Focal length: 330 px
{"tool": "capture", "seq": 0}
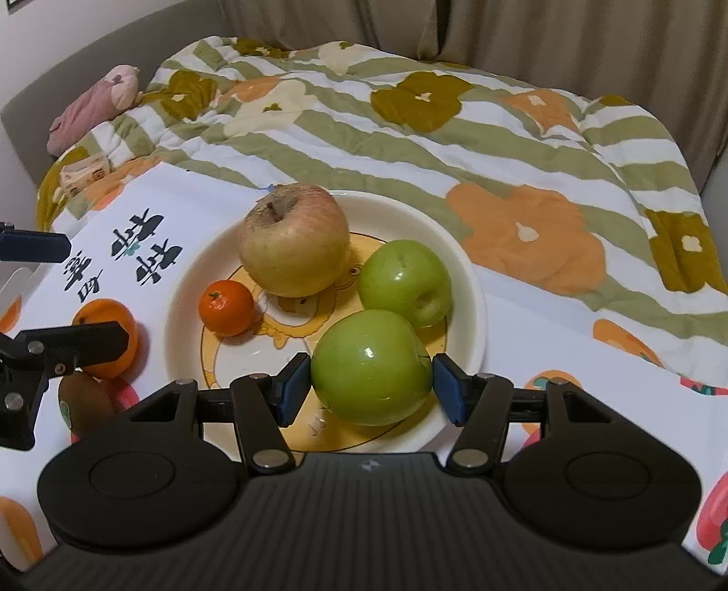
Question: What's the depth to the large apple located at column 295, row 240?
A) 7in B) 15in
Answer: A

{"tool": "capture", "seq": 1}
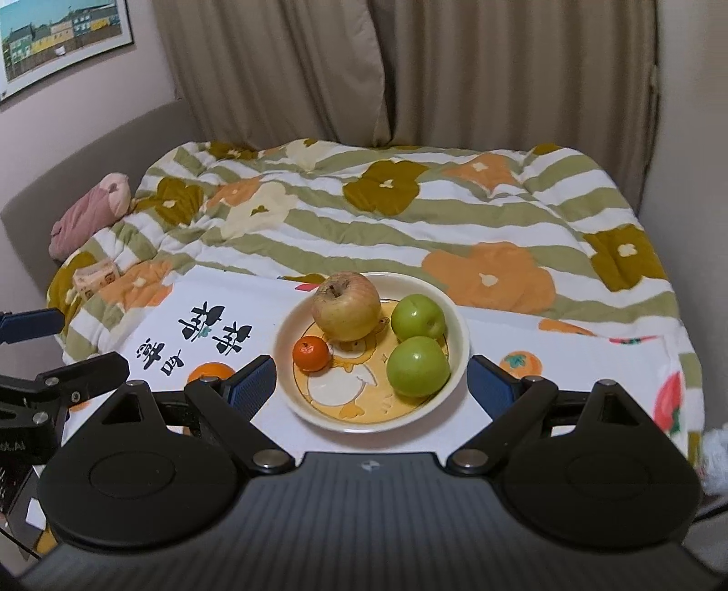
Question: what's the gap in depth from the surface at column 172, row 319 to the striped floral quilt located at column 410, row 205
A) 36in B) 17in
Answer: B

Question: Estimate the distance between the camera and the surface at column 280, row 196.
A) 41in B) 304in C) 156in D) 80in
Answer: A

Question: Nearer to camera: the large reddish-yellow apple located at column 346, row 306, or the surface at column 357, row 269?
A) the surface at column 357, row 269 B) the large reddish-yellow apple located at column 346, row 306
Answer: B

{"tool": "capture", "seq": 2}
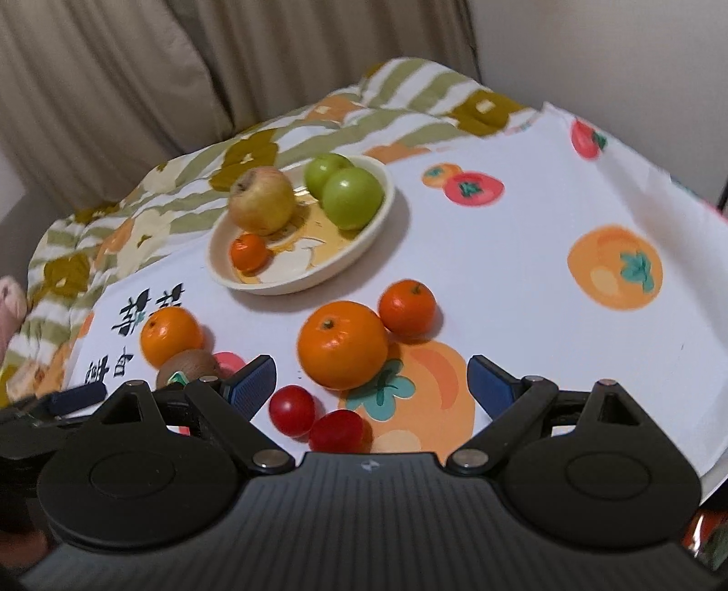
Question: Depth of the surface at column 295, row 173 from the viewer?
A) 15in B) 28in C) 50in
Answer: A

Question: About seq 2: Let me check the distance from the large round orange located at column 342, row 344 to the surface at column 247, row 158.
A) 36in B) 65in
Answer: A

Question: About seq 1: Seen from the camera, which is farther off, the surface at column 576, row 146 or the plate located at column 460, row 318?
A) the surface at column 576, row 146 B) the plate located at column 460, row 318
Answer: A

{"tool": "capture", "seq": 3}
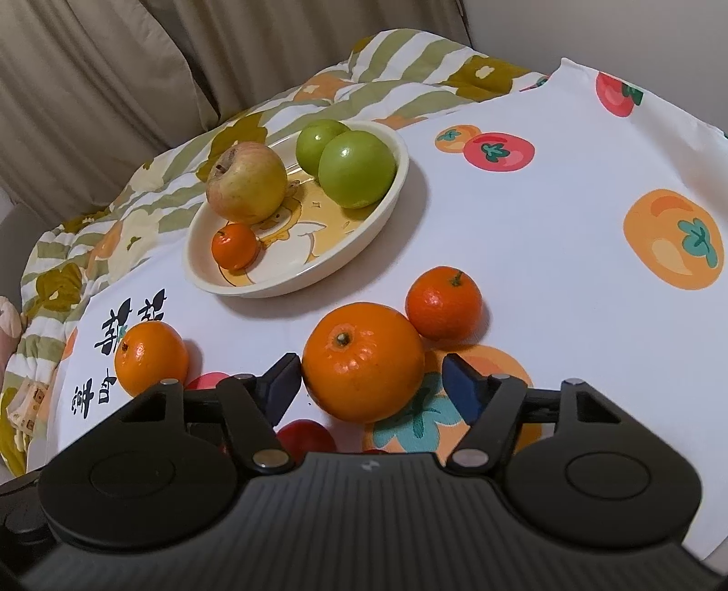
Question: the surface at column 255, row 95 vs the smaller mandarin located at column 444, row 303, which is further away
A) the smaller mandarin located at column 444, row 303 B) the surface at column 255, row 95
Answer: B

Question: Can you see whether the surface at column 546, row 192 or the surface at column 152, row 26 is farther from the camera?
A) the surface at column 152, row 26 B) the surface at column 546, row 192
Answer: A

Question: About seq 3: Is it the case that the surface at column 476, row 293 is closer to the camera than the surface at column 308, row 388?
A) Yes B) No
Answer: B

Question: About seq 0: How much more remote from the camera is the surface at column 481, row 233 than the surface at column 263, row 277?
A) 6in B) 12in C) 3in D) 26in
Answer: B

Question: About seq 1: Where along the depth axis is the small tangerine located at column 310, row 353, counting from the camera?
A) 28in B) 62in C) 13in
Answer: C

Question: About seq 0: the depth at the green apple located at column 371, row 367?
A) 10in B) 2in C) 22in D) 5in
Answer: D

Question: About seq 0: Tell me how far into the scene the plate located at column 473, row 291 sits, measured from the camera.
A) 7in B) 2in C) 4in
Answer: A

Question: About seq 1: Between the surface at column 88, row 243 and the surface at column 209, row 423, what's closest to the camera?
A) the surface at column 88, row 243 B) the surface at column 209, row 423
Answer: B

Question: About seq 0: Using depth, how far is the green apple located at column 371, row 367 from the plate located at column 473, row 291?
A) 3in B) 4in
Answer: B

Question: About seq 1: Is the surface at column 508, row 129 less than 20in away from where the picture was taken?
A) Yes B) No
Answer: B

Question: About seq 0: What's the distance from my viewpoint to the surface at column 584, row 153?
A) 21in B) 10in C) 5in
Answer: A

